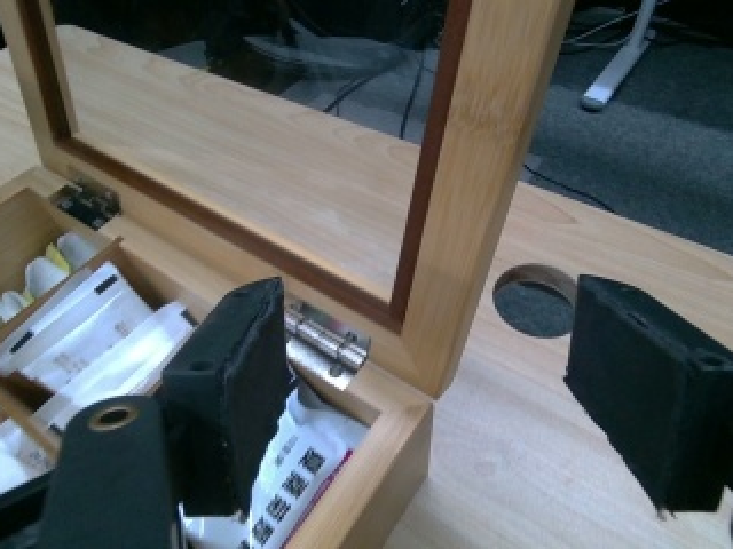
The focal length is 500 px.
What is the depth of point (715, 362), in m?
0.067
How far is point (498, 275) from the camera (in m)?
0.284
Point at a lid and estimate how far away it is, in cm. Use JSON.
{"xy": [365, 211], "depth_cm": 16.2}
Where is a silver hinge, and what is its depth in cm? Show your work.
Pixel: (328, 348)
Edge pixels: (306, 370), (333, 320)
Apparent size = √((333 − 306)² + (370 − 320)²) = 57 px
Actual size ≈ 2.0 cm
Distance = focal length × actual size ÷ apparent size = 500 × 2.0 ÷ 57 = 17.5 cm
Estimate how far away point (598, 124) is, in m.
1.425
